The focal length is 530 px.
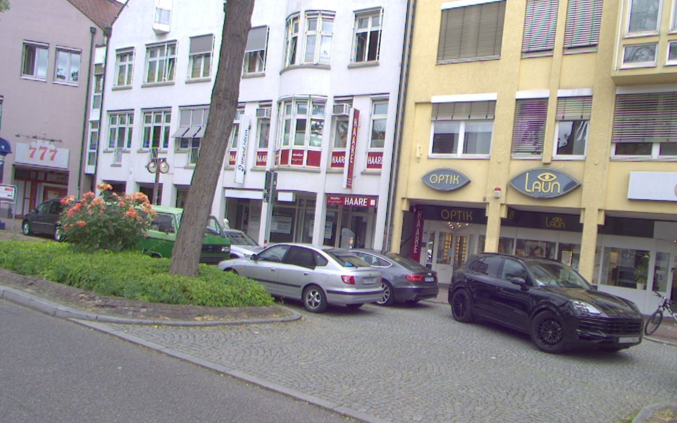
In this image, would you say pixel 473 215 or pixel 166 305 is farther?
pixel 473 215

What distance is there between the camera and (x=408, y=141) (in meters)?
20.2

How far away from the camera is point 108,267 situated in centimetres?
957

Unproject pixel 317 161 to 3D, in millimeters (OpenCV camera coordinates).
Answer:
(-810, -2008, 22973)

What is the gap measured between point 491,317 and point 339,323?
334cm

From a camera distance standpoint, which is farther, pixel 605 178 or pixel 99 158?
pixel 99 158

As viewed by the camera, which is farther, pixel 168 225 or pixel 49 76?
pixel 49 76

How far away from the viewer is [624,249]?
1735cm

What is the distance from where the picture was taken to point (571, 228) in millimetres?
18421

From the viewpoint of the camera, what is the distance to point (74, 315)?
7.99 meters

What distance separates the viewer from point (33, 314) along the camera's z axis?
8.13 m

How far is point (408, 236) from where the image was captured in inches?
990

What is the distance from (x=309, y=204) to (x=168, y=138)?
8.04 meters

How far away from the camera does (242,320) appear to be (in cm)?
912

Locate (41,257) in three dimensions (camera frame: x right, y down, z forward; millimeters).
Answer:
(-5540, 871, 10787)

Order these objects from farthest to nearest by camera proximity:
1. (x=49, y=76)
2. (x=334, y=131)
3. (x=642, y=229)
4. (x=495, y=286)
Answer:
(x=49, y=76) → (x=334, y=131) → (x=642, y=229) → (x=495, y=286)

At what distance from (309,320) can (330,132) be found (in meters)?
13.2

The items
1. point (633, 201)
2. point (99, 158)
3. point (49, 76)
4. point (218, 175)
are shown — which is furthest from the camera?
point (49, 76)

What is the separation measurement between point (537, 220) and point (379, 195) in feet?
19.9

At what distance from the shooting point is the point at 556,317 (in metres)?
9.47

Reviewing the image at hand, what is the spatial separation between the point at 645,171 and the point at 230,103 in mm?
12198

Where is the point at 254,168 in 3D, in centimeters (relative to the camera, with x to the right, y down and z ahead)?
(-376, -184, 2535)

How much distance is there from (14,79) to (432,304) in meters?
32.7
